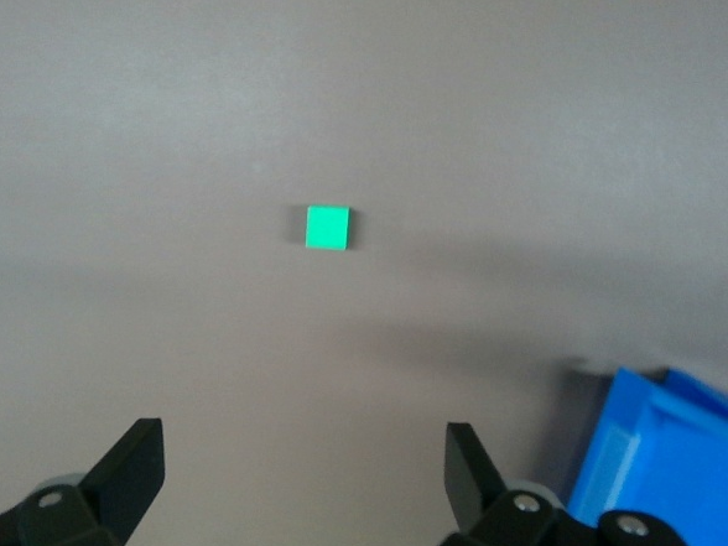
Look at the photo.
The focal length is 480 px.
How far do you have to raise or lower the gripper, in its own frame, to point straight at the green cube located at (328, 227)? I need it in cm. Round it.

Estimate: 8 centimetres up.

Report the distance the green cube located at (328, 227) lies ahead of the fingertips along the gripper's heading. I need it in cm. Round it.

25 centimetres along the approach axis.

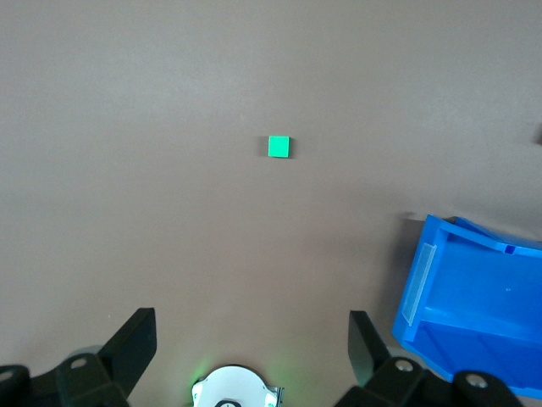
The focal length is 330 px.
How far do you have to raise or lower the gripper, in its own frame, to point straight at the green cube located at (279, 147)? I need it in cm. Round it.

Estimate: 13 centimetres up.

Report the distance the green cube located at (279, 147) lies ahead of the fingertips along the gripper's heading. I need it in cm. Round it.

40 centimetres along the approach axis.

